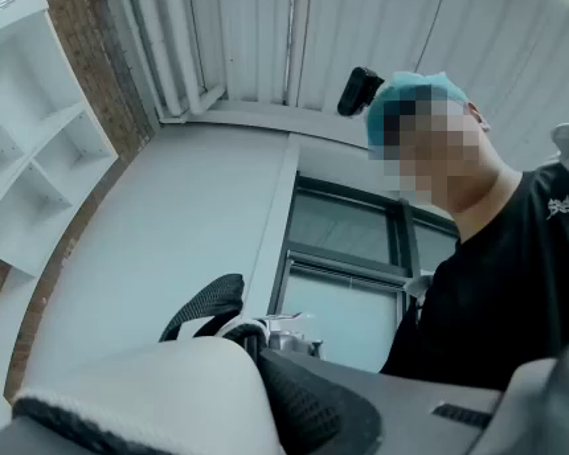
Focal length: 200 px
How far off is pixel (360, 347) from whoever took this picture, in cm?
About 102 centimeters.

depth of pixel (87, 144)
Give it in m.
About 0.64 meters.

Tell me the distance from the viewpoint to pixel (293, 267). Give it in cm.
About 118 centimeters.

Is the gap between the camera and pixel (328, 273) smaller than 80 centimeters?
No.

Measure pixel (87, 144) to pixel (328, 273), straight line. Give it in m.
About 1.46 meters.

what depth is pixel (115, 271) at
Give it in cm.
About 74 centimeters.

